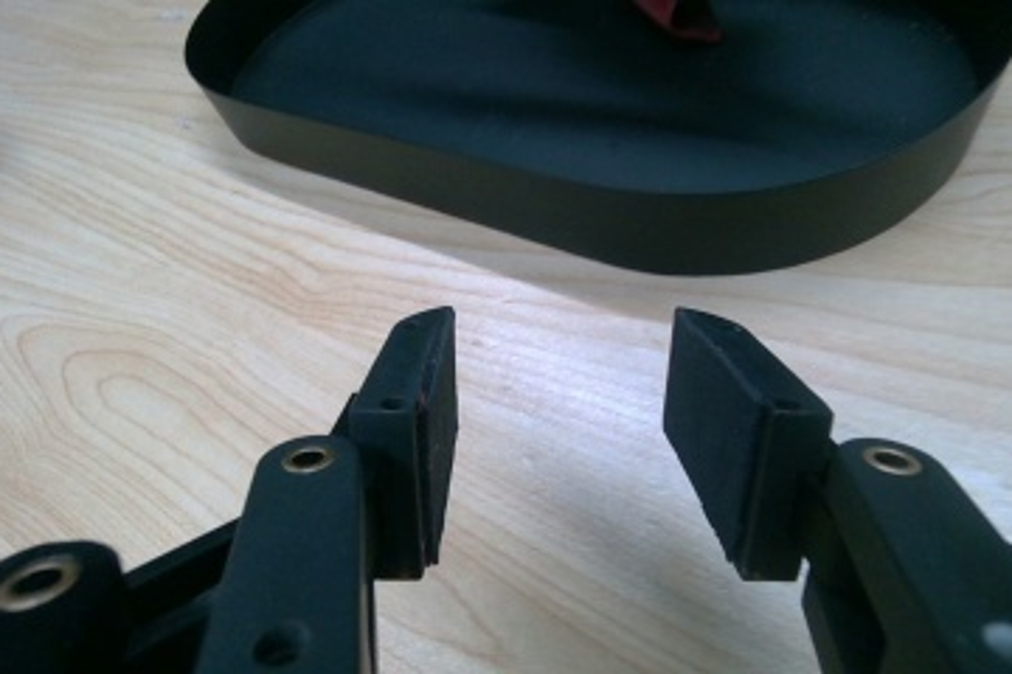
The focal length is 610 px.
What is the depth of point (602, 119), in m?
0.203
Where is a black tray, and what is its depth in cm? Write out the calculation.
Pixel: (678, 158)
Edges: (237, 137), (971, 137)
Size in pixels = 971 - 237 = 734 px
True size ≈ 23.7 cm
Depth = focal length × true size / size in pixels = 610 × 23.7 / 734 = 19.7 cm
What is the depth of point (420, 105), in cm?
23.3
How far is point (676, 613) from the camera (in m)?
0.119
